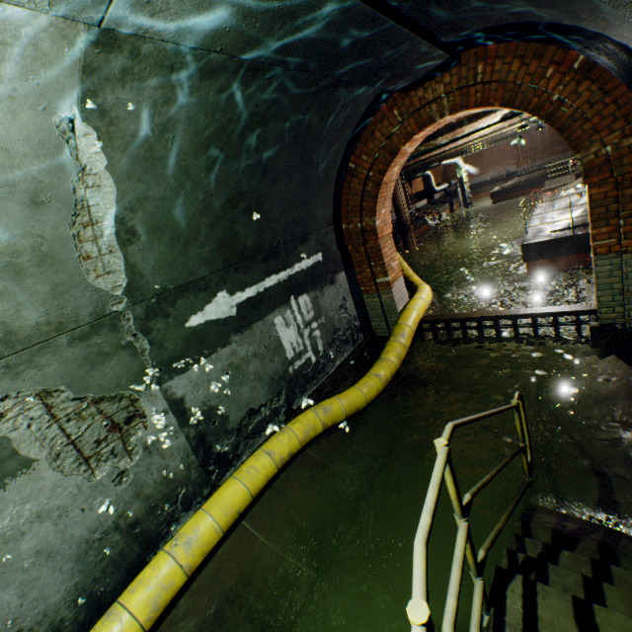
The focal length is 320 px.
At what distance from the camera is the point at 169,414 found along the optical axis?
12.0 feet

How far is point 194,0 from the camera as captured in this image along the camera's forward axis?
68.3 inches

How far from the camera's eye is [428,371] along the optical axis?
19.7 ft

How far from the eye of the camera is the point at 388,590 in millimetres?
3025

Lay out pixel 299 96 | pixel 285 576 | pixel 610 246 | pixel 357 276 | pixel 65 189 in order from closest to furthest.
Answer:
pixel 65 189 < pixel 285 576 < pixel 299 96 < pixel 610 246 < pixel 357 276

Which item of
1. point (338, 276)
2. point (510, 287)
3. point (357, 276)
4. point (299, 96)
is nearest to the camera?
point (299, 96)

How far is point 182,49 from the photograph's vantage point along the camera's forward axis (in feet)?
7.30

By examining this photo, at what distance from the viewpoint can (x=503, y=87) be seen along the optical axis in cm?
432

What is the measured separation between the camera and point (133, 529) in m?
3.27

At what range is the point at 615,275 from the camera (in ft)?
14.8

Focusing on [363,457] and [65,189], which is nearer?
[65,189]

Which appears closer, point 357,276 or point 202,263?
point 202,263

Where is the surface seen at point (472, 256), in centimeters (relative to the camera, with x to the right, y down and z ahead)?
(1588, -606, 3206)

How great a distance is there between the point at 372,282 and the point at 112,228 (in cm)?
485

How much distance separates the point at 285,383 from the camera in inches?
201

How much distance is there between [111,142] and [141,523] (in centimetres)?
367

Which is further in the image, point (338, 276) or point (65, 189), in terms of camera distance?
point (338, 276)

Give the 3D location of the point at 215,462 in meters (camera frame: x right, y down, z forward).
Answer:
(-1.29, 1.89, 4.08)

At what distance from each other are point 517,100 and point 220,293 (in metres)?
4.80

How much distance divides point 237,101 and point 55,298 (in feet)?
8.04

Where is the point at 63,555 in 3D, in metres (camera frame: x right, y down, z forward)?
(-2.21, 2.10, 2.77)

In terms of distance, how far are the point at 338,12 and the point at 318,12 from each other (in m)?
0.18

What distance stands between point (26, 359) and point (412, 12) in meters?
4.53
